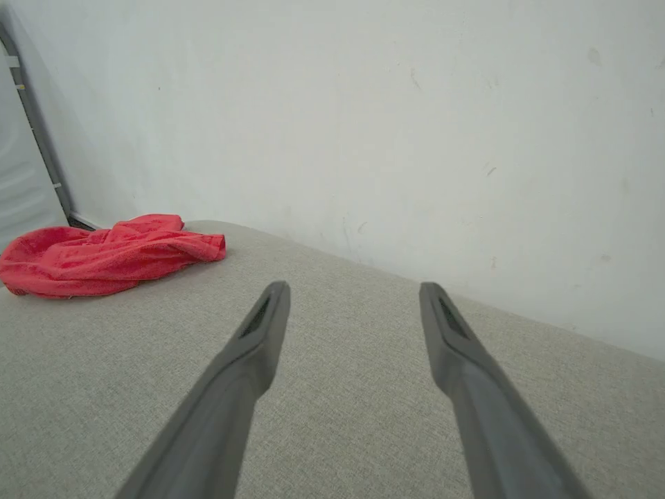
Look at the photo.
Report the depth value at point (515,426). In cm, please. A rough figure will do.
around 6 cm
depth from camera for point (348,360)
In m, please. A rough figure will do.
around 0.28 m
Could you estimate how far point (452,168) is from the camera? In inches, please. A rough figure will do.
around 18 in
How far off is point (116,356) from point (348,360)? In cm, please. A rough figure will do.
around 20 cm
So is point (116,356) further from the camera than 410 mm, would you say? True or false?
false
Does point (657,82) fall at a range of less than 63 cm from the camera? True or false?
true
